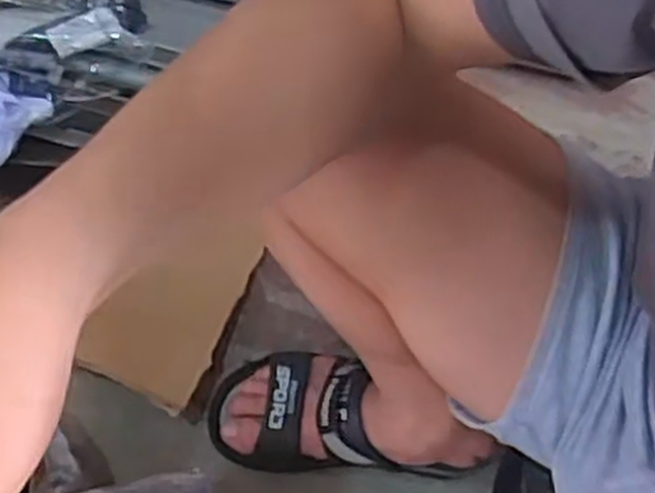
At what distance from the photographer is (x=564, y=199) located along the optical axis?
531mm

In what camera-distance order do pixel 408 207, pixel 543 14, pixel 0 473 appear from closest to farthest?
pixel 0 473 < pixel 543 14 < pixel 408 207

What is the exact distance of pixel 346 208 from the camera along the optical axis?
48.5 cm

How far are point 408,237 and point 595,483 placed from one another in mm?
209

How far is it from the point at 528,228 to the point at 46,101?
0.55 m

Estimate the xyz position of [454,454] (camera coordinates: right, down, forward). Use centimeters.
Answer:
(10.6, 17.5, 75.7)

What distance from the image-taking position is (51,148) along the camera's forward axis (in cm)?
91.7

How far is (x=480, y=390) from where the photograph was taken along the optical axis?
0.59 meters

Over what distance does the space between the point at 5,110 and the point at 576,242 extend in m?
0.56

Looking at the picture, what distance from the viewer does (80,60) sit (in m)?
0.85

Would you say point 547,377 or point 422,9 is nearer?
point 422,9

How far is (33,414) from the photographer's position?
258mm

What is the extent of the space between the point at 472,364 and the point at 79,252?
0.35 m

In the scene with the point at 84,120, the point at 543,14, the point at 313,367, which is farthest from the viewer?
the point at 84,120

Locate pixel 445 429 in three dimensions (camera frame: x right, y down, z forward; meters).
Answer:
(0.095, 0.148, 0.721)

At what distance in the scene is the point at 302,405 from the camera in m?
0.77

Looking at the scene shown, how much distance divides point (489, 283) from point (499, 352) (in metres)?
0.06

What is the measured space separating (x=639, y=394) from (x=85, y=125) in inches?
24.37

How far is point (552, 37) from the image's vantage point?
0.35m

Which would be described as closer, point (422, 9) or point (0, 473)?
point (0, 473)

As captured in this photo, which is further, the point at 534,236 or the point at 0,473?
the point at 534,236

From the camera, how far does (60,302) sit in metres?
0.27

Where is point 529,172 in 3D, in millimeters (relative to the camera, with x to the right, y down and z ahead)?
(118, -44, 517)
